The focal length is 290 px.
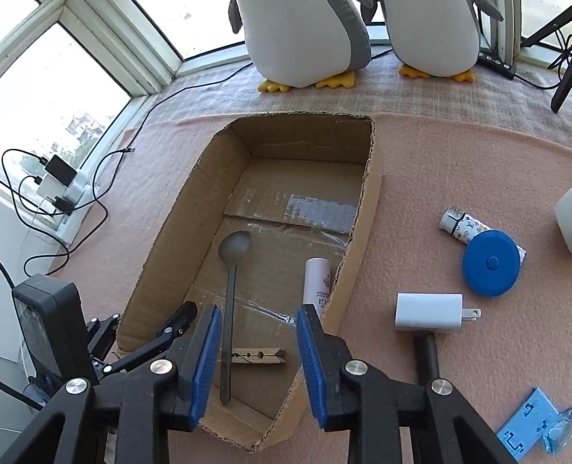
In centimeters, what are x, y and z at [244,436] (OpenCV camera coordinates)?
(-2.4, 13.2, 15.0)

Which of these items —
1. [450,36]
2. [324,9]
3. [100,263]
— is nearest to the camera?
[450,36]

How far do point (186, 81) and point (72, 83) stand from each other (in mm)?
269

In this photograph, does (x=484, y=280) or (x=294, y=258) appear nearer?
(x=484, y=280)

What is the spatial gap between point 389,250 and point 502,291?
0.101m

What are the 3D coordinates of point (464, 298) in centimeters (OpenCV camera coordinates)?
(13.8, 4.9, 18.7)

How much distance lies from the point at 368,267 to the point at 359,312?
0.038 m

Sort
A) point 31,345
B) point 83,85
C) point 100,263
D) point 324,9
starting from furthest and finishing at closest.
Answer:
1. point 83,85
2. point 100,263
3. point 324,9
4. point 31,345

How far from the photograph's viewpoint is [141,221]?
14.62 inches

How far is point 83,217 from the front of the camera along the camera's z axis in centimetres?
45.1

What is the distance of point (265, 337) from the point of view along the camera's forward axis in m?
0.227

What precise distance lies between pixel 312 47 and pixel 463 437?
1.269 ft

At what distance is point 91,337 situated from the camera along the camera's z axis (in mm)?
216

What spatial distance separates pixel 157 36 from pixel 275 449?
748 mm

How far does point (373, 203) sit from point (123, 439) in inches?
8.43

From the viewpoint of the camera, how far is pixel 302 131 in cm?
26.5

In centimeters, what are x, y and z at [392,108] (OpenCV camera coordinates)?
(12.7, -14.3, 29.9)

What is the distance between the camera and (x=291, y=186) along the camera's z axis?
28.8cm

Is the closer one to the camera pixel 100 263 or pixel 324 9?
pixel 324 9

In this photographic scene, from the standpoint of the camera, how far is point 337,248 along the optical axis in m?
0.239

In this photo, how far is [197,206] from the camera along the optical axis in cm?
27.9

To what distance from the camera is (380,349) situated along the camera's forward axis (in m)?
0.194

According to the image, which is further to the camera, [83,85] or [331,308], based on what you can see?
[83,85]
